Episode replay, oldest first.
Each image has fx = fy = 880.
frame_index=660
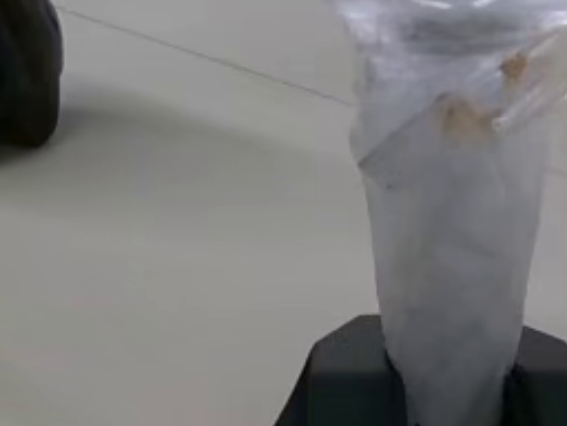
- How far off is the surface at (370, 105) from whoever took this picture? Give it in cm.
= 6.8
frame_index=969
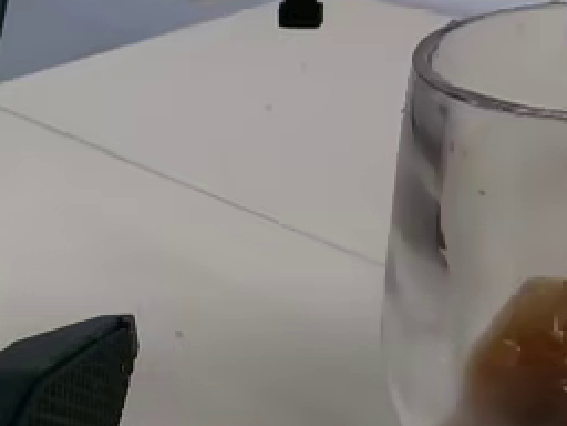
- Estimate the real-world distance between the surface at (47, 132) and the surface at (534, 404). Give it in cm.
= 52.4
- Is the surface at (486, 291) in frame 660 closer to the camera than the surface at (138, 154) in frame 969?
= Yes.
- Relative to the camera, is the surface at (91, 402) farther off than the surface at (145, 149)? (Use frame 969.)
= No.
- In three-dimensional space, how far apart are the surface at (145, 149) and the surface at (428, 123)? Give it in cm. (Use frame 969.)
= 45.3
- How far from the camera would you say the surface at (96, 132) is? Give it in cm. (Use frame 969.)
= 60.5
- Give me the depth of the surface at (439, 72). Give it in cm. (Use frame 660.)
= 6.6
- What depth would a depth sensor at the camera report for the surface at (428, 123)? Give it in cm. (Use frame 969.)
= 13.3
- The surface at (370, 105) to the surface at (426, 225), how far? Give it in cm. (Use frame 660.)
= 1.0
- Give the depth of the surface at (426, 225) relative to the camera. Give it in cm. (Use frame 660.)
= 6.8
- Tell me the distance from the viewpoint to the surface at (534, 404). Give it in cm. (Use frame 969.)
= 13.5
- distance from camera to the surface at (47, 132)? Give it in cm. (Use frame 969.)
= 61.2
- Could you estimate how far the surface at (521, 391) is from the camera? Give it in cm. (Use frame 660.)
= 7.2
